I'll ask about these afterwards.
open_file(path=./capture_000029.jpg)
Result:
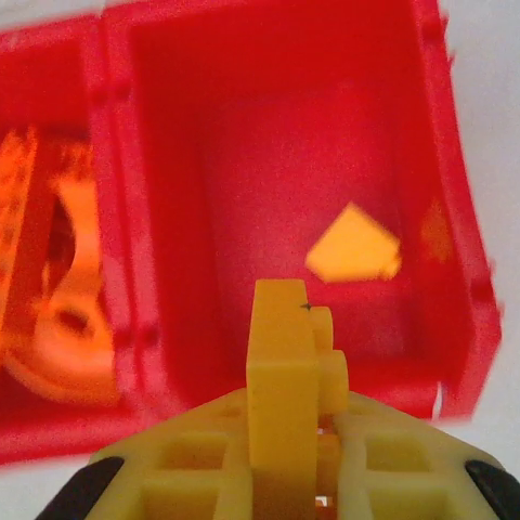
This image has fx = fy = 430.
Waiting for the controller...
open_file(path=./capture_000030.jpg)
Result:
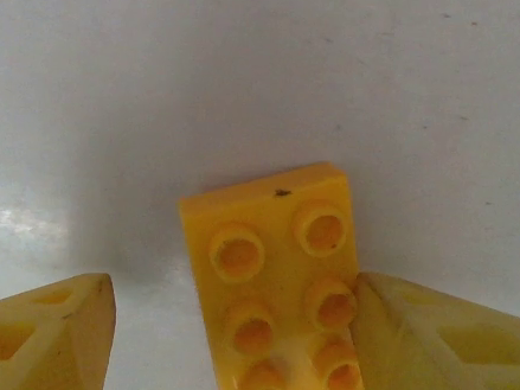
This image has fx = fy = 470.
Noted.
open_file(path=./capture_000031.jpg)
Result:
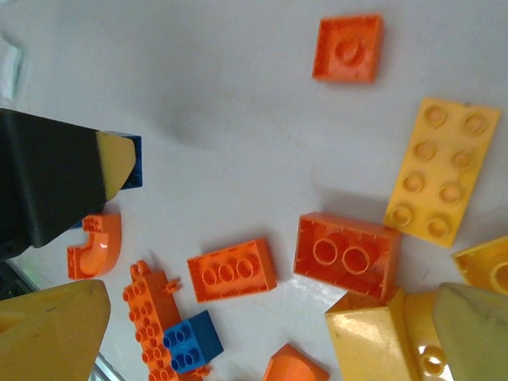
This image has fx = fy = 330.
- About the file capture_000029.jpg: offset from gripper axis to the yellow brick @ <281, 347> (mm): 2 to the left, 34 up
